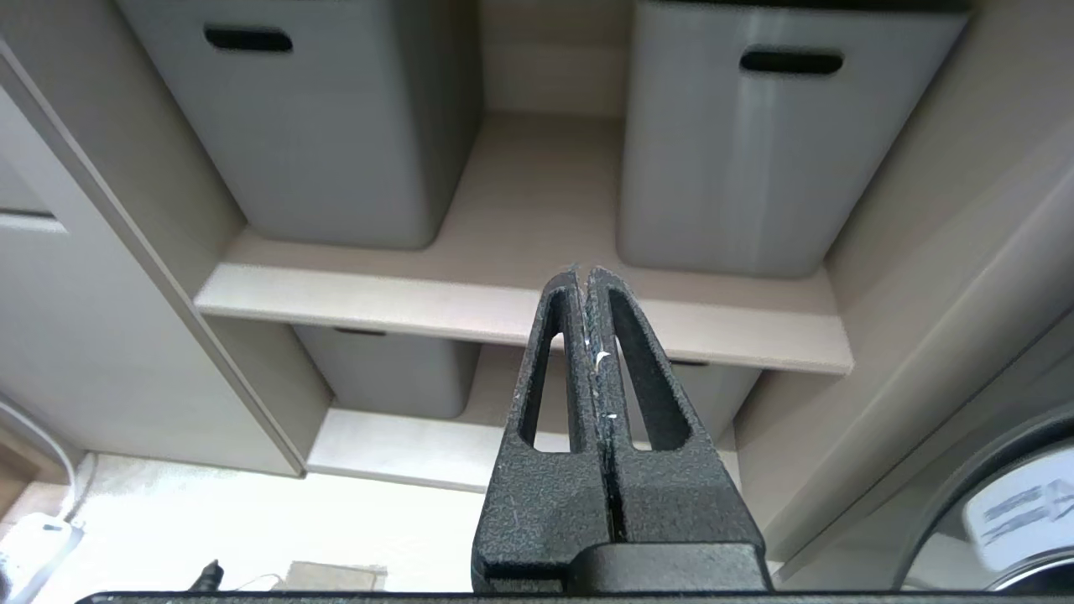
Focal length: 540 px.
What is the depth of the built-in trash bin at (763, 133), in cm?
46.9
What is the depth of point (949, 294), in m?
0.418
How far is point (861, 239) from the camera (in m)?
0.541
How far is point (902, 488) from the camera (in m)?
0.529
